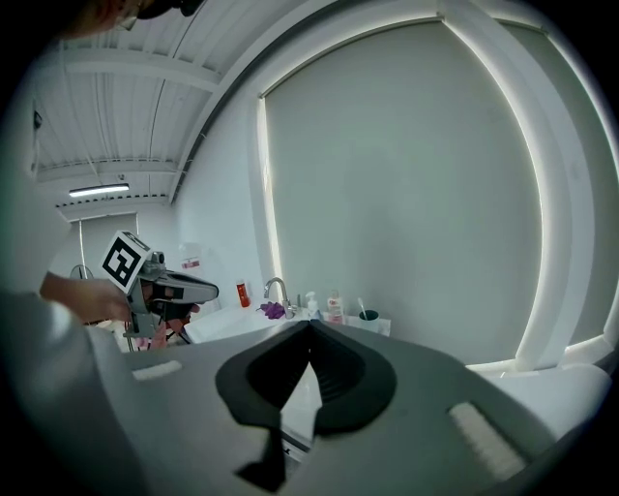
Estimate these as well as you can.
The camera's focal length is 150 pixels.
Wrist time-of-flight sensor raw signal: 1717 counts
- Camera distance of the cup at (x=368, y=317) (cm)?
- The camera depth at the cup at (x=368, y=317) is 53.1 centimetres.
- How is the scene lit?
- It is dimly and coolly lit, with bright daylight showing around the edges of the blinds and a lit ceiling lamp in the background.
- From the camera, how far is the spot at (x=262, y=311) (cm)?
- Measured from the camera, the spot at (x=262, y=311) is 86.5 centimetres away.
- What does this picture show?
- A fisheye view over a gripper's black jaws shows a white sink with a tap, toiletries and a purple item, while a hand on the left holds another gripper device with a black-and-white marker.
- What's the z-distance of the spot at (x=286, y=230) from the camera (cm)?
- The distance between the lens and the spot at (x=286, y=230) is 94.9 centimetres.
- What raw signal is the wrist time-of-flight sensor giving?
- The wrist time-of-flight sensor's raw signal is 1717 counts.
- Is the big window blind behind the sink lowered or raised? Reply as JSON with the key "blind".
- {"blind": "lowered"}
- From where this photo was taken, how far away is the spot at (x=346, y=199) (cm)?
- Measured from the camera, the spot at (x=346, y=199) is 69.9 centimetres away.
